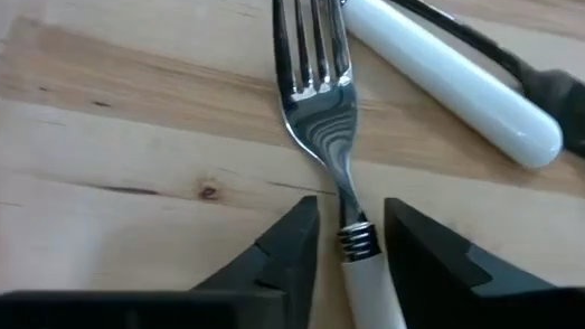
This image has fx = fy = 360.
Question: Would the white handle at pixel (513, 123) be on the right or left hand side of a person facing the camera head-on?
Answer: left

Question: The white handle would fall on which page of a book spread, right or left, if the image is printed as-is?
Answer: right

